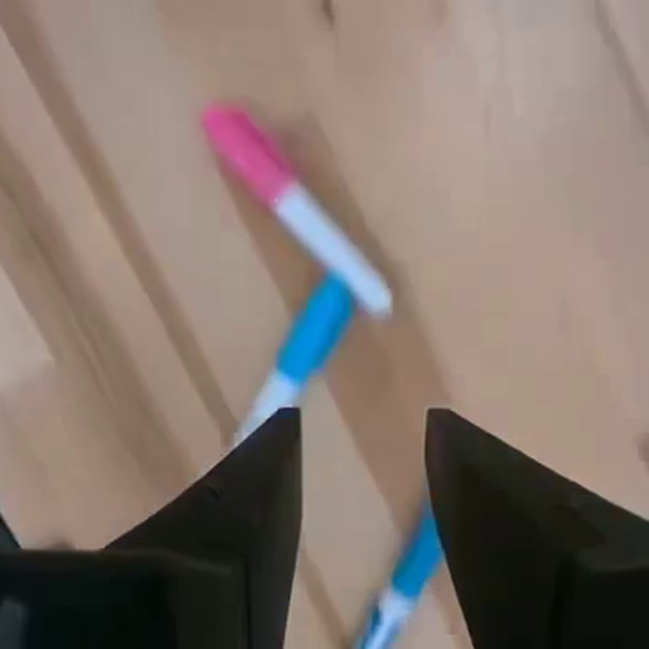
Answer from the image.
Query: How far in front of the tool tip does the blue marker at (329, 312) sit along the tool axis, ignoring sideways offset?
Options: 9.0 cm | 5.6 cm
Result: 9.0 cm
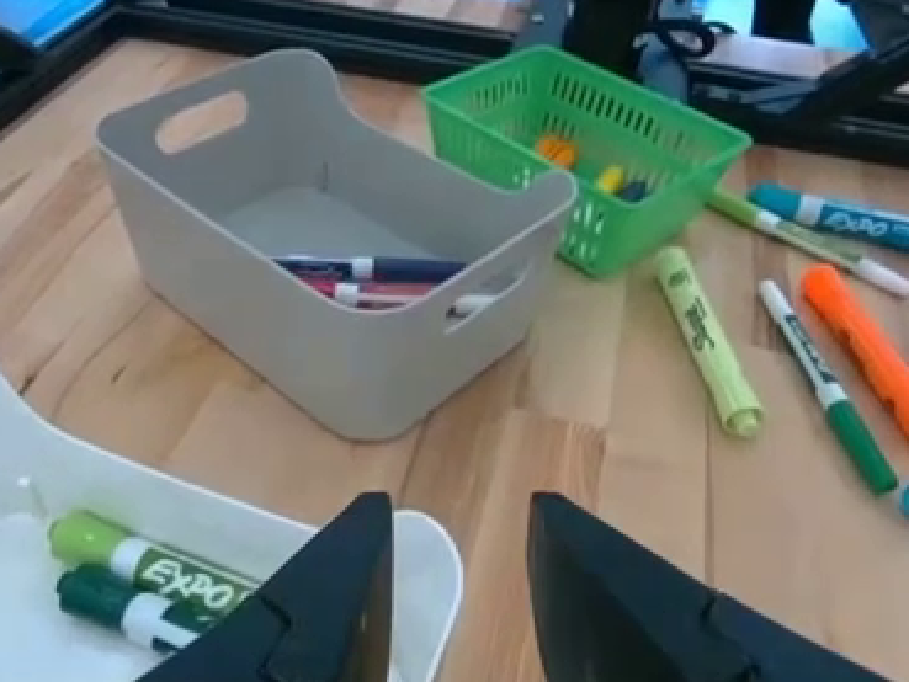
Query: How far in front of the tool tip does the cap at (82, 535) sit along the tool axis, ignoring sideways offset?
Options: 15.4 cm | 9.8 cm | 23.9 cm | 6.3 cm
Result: 15.4 cm
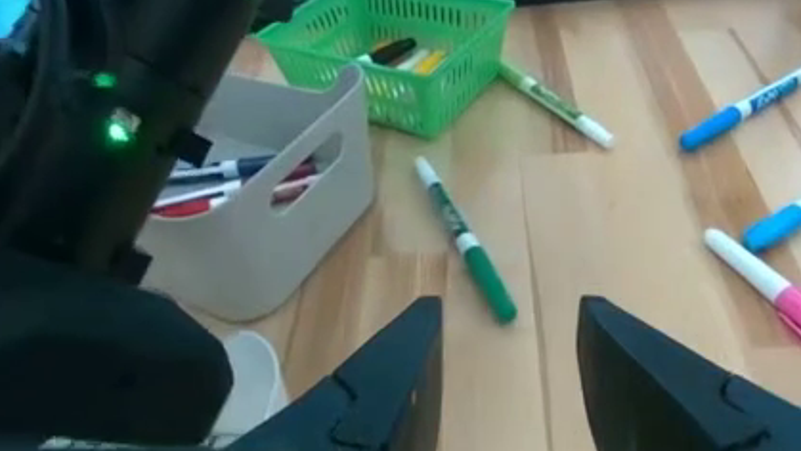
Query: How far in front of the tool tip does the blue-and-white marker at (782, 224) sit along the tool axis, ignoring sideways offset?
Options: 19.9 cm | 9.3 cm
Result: 19.9 cm
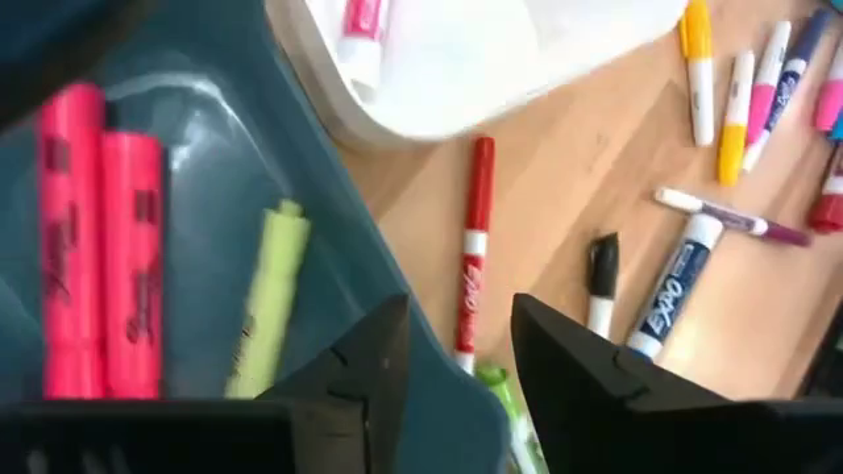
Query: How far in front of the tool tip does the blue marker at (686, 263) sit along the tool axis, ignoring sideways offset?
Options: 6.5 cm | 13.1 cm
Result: 13.1 cm
